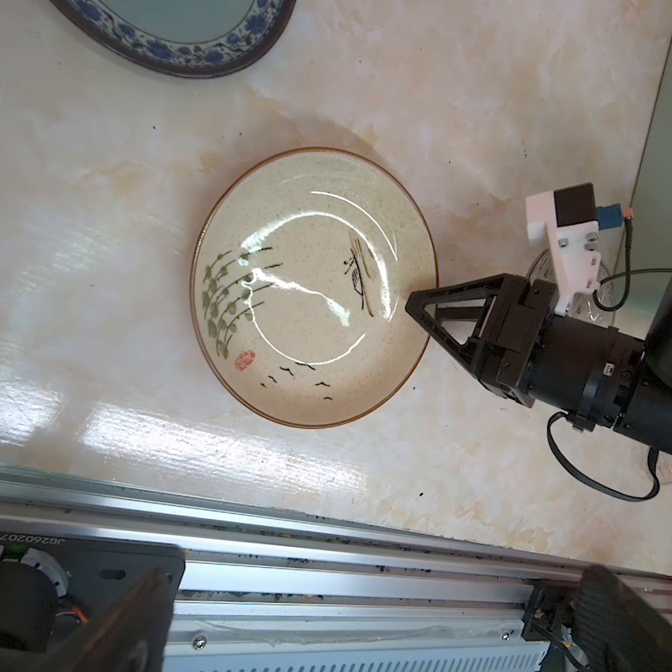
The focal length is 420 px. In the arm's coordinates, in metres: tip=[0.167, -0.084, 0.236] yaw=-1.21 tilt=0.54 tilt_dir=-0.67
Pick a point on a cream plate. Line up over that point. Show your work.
Cream plate: at (316, 253)
Going straight down, the gripper lands at: (223, 366)
Offset right in the picture ≈ 0.071 m
Offset up in the picture ≈ 0.069 m
Picture right, in the arm's axes = (cos(yaw), sin(yaw)) = (cos(-1.21), sin(-1.21)) = (0.353, -0.936)
Picture up, in the arm's axes = (-sin(yaw), cos(yaw)) = (0.936, 0.353)
Move = offset right · picture right + offset up · picture up = 0.071 · (0.353, -0.936) + 0.069 · (0.936, 0.353) = (0.090, -0.042) m
Goal = tip + move = (0.167, -0.084) + (0.090, -0.042) = (0.257, -0.126) m
Length of the move = √(0.090² + (-0.042)²) = 0.099 m
Lined up before the move (within 0.02 m)? 0.099 ≥ 0.02, so no
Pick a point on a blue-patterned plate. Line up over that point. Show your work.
Blue-patterned plate: at (187, 27)
Going straight down, the gripper lands at: (223, 366)
Offset right in the picture ≈ -0.007 m
Offset up in the picture ≈ 0.192 m
Picture right, in the arm's axes = (cos(yaw), sin(yaw)) = (cos(-1.21), sin(-1.21)) = (0.353, -0.936)
Picture up, in the arm's axes = (-sin(yaw), cos(yaw)) = (0.936, 0.353)
Move = offset right · picture right + offset up · picture up = -0.007 · (0.353, -0.936) + 0.192 · (0.936, 0.353) = (0.177, 0.074) m
Goal = tip + move = (0.167, -0.084) + (0.177, 0.074) = (0.344, -0.010) m
Length of the move = √(0.177² + 0.074²) = 0.192 m
Lined up before the move (within 0.02 m)? 0.192 ≥ 0.02, so no
